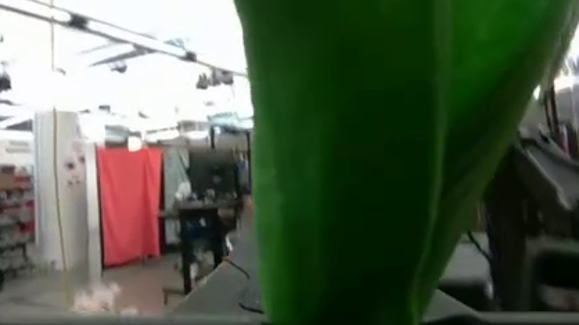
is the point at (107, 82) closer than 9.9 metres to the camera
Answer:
yes
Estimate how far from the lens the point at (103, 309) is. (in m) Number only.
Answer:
4.02
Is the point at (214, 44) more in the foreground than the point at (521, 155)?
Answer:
no
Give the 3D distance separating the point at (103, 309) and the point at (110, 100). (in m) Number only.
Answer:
2.47
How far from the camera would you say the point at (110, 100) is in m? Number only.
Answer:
5.25
